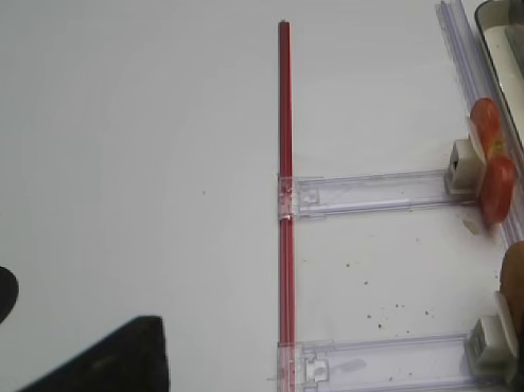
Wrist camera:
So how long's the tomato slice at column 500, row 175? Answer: 4.8 cm
